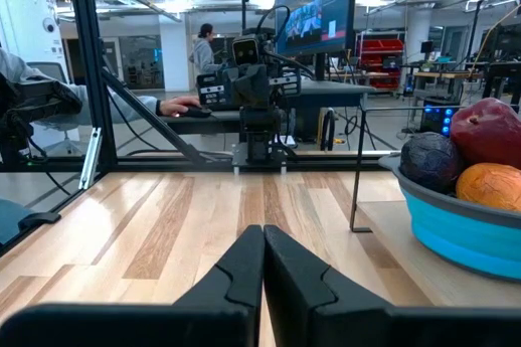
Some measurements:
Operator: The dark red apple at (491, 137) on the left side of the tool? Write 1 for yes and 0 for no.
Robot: 0
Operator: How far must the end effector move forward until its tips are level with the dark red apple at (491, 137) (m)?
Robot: 0.203 m from the fingertips.
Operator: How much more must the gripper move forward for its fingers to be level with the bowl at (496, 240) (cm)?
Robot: Roughly 14.5 cm.
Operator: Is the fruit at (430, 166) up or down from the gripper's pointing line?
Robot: Go down.
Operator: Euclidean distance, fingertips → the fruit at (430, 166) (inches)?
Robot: Approximately 11.0 in.
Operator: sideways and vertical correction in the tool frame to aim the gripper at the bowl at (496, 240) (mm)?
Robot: Move the gripper 214 mm right and 87 mm down.
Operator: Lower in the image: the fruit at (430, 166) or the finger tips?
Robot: The finger tips are lower in the image.
